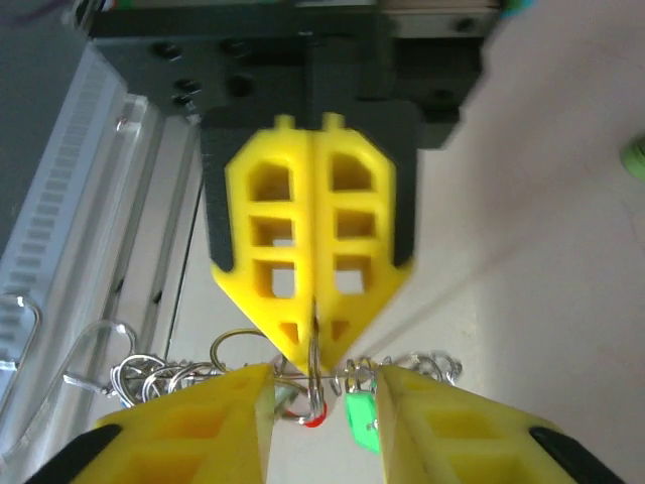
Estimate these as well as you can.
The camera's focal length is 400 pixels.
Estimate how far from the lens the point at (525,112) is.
41.9 centimetres
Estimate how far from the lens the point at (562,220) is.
37.4 centimetres
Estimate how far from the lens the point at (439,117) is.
13.3 centimetres
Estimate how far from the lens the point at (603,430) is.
30.6 centimetres
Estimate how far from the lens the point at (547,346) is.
32.5 centimetres
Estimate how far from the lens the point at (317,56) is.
9.1 centimetres
